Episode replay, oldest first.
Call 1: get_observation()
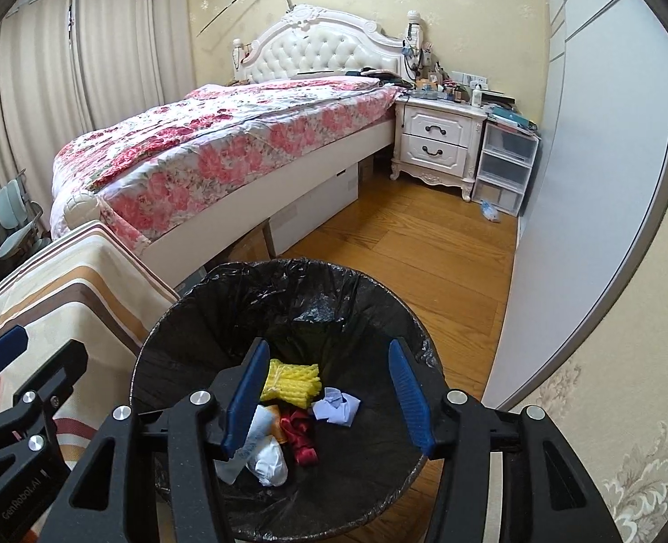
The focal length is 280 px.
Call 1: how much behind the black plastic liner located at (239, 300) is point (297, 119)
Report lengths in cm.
58.4 centimetres
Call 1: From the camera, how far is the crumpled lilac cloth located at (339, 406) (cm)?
25.8 centimetres
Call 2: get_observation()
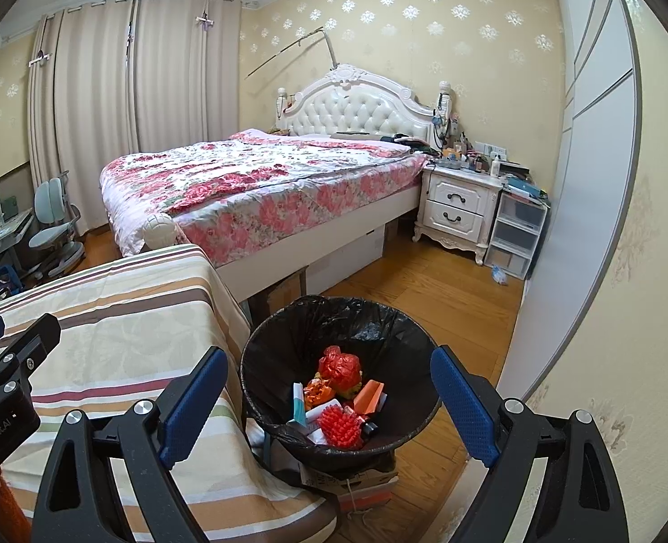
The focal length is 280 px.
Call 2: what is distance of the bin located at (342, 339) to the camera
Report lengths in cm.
43.9 centimetres
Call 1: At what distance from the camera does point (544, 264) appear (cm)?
59.5 centimetres
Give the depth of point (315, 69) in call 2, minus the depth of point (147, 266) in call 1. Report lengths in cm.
164.2 centimetres
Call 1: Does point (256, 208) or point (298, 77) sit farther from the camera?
point (298, 77)
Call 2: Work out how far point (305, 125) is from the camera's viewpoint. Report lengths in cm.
253.4 centimetres
